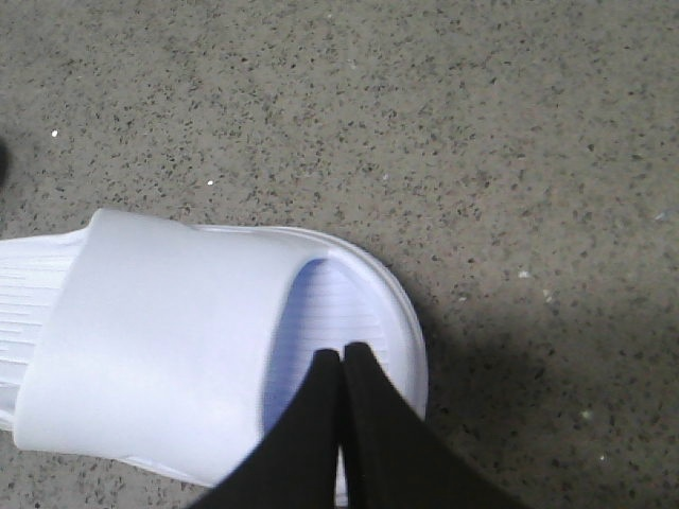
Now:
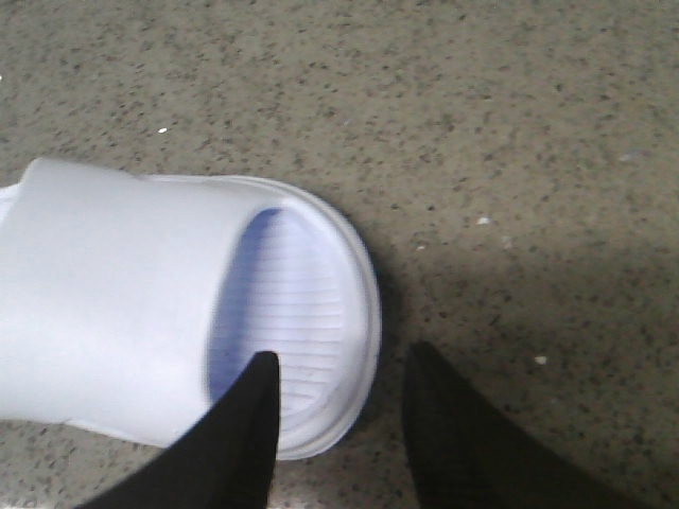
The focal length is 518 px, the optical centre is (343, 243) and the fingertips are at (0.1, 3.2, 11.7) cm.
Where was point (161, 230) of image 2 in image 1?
[217, 278]
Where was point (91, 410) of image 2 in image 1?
[150, 448]
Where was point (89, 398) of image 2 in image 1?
[149, 435]
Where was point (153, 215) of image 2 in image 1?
[209, 263]
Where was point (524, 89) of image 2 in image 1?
[557, 149]
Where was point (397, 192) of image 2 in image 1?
[437, 244]
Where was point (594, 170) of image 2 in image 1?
[631, 227]
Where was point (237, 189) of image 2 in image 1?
[284, 239]
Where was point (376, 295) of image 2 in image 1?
[423, 345]
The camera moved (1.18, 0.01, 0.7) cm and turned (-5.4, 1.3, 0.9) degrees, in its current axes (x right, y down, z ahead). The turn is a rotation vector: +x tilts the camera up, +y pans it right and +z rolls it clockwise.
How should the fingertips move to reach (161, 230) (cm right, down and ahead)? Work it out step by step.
Same point in image 1: (217, 278)
Lens distortion: small
Corrected for the turn = (217, 278) rotated by (5.4, -1.3, -0.9) degrees = (205, 231)
Shift in x = 205 - 161 = 44 px
Pixels from centre = 205 - 343 = -138 px
Depth = (focal length · move right - pixels from centre · move ahead) / shift = (518 · 1.18 - (-138) · 0.7) / 44 = (611.24 - (-96.6)) / 44 = 707.84 / 44 = 16.1 cm
Right of the camera = (x - centre x) · depth / focal length = (161 - 343) · 16.1 / 518 = -5.7 cm
Down from the camera = (y - centre y) · depth / focal length = (230 - 243) · 16.1 / 518 = -0.4 cm
Offset = (right, down, depth) - fingertips = (-5.7, -0.4, 16.1) - (0.1, 3.2, 11.7) = (-5.8, -3.6, 4.4) cm
Between the fingers? no
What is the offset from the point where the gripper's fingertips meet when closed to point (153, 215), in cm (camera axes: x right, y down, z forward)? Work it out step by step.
Same point in image 1: (209, 263)
Lens distortion: small
Corrected for the turn = (209, 263) rotated by (5.4, -1.3, -0.9) degrees = (196, 216)
Shift in x = 196 - 153 = 43 px
Pixels from centre = 196 - 343 = -147 px
Depth = (focal length · move right - pixels from centre · move ahead) / shift = (518 · 1.18 - (-147) · 0.7) / 43 = (611.24 - (-102.9)) / 43 = 714.14 / 43 = 16.6 cm
Right of the camera = (x - centre x) · depth / focal length = (153 - 343) · 16.6 / 518 = -6.1 cm
Down from the camera = (y - centre y) · depth / focal length = (215 - 243) · 16.6 / 518 = -0.9 cm
Offset = (right, down, depth) - fingertips = (-6.1, -0.9, 16.6) - (0.1, 3.2, 11.7) = (-6.2, -4.1, 4.9) cm
Between the fingers? no
